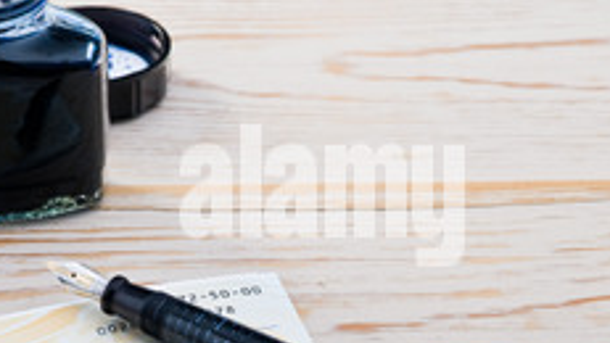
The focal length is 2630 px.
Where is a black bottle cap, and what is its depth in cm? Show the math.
Pixel: (133, 59)
Endpoints: (117, 9), (146, 109)
Span in the image = √((146 − 117)² + (109 − 9)²) = 104 px
Real span ≈ 2.7 cm
Distance = focal length × real span / span in the image = 2630 × 2.7 / 104 = 68.3 cm
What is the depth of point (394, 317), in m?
0.59
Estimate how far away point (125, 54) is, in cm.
67.5
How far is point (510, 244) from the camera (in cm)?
61.5
